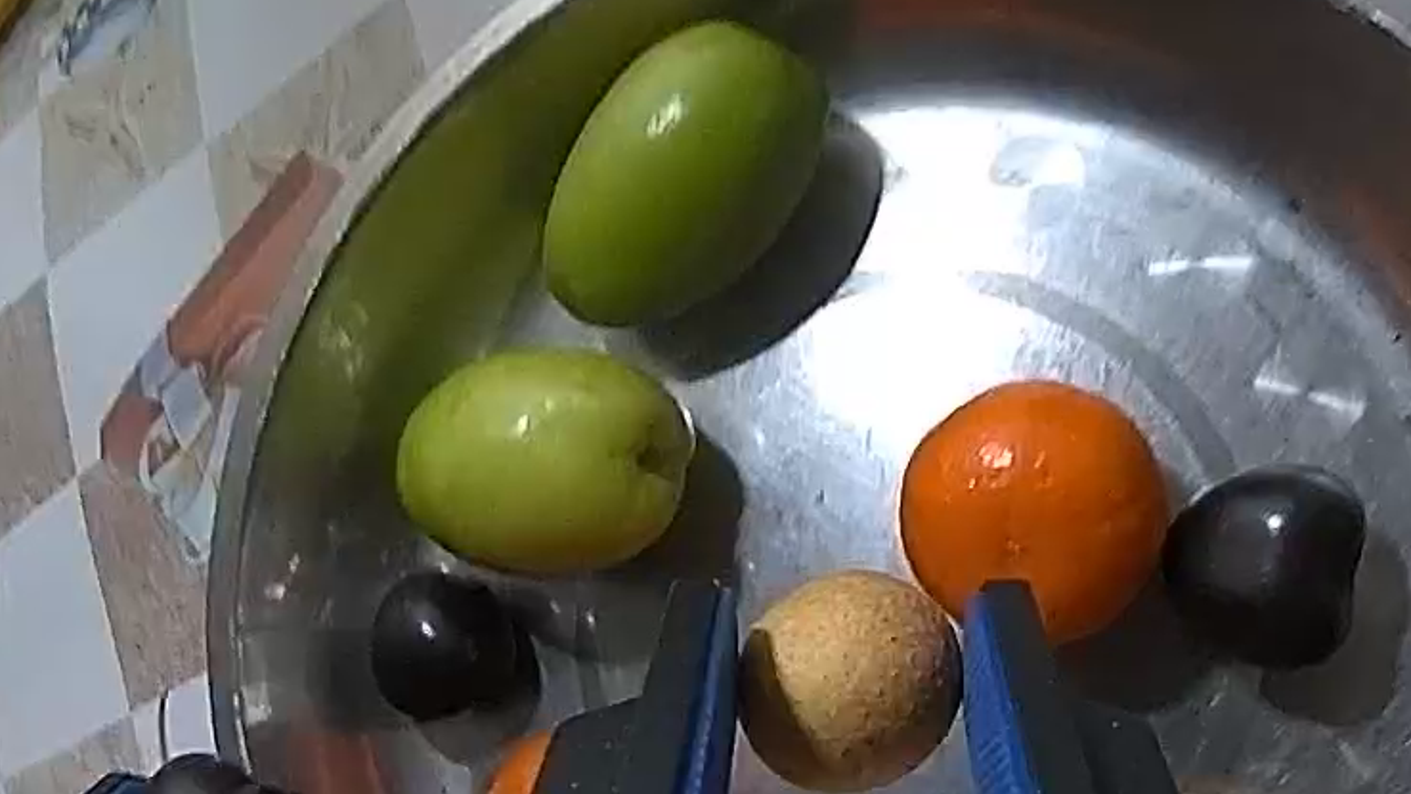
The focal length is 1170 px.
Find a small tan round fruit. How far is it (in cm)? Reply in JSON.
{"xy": [846, 695], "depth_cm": 12.1}
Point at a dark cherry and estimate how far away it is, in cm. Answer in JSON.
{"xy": [1260, 557], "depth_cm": 14.6}
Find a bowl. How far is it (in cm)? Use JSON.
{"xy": [1165, 152], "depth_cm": 18.6}
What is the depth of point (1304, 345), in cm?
17.2
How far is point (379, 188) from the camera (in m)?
0.20
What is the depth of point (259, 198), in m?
0.25
